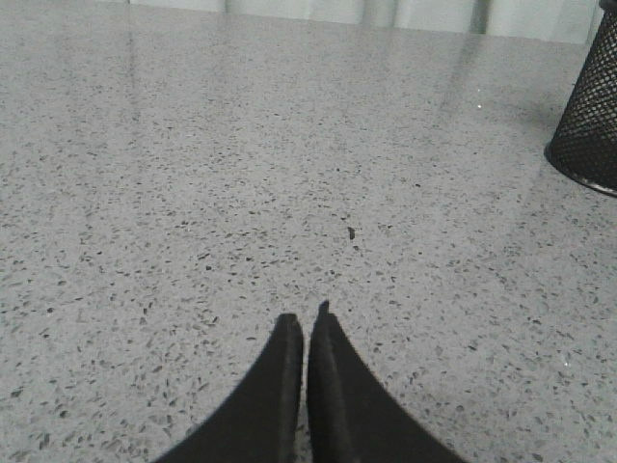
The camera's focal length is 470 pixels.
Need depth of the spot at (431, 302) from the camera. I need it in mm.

about 190 mm

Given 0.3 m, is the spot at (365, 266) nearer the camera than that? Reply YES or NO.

YES

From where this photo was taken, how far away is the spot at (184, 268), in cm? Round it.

about 19 cm

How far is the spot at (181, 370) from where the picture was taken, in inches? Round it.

about 6 in

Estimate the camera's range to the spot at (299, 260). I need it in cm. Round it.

about 20 cm

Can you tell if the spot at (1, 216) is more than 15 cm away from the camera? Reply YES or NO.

YES

